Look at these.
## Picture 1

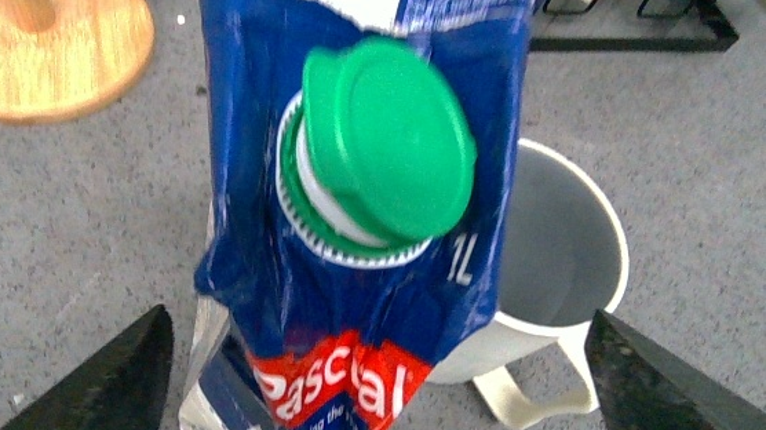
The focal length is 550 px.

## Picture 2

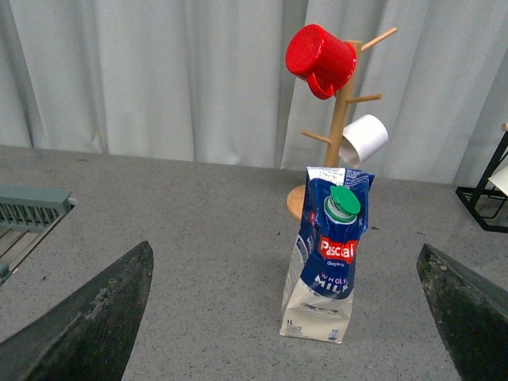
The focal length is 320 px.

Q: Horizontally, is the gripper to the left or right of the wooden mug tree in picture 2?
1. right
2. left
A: 2
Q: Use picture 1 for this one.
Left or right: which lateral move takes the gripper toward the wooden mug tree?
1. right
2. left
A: 2
